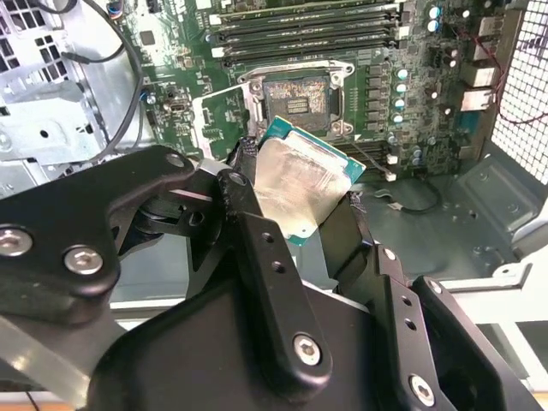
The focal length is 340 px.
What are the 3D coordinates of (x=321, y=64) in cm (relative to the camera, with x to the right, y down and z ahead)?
(4.2, -12.0, 29.2)

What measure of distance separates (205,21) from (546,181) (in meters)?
0.280

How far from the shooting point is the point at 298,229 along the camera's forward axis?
0.520 ft

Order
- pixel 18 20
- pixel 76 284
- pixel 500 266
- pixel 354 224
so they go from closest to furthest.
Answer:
pixel 76 284 < pixel 354 224 < pixel 500 266 < pixel 18 20

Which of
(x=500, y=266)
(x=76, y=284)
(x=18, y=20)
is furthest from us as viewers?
(x=18, y=20)

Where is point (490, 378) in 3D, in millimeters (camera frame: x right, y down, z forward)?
(53, 43, 82)

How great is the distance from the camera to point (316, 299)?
0.280ft

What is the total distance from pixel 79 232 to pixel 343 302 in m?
0.065

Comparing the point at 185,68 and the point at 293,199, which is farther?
the point at 185,68

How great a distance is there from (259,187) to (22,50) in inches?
9.54

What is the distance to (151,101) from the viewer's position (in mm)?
314

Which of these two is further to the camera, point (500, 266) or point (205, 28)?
point (205, 28)

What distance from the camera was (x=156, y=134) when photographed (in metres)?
0.335

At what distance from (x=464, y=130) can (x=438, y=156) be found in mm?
34

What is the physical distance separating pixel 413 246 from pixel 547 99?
0.137 metres

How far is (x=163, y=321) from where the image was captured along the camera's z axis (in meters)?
0.062

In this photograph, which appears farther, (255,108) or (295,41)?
(255,108)

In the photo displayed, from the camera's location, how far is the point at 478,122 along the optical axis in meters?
0.304

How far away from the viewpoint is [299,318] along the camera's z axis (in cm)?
6.7

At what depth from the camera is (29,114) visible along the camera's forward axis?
0.239 m

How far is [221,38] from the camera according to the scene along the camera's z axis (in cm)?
26.9

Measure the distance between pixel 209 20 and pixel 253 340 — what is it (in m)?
0.260

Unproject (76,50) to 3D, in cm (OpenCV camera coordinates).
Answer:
(-17.6, -13.8, 30.2)
